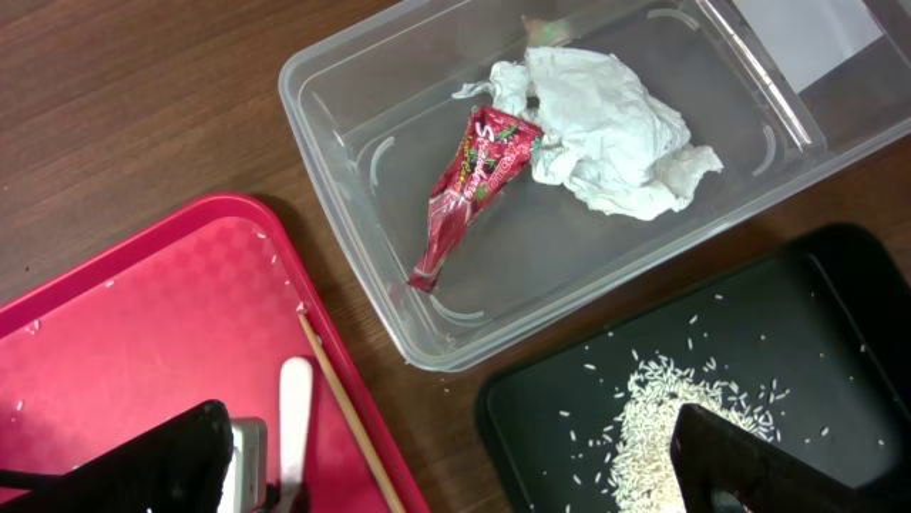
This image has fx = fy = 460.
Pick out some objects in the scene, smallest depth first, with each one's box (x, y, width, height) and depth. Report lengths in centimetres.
1. silver metal object: [218, 418, 50, 95]; 20.0 cm
2. crumpled white tissue: [454, 47, 269, 174]; 27.4 cm
3. white rice pile: [609, 355, 167, 158]; 29.4 cm
4. wooden chopstick: [299, 312, 107, 201]; 30.6 cm
5. black tray: [477, 225, 434, 288]; 30.9 cm
6. white plastic utensil: [276, 356, 37, 157]; 31.0 cm
7. red candy wrapper: [409, 107, 133, 185]; 31.7 cm
8. red tray: [0, 194, 427, 319]; 32.7 cm
9. clear plastic container: [279, 0, 632, 372]; 33.6 cm

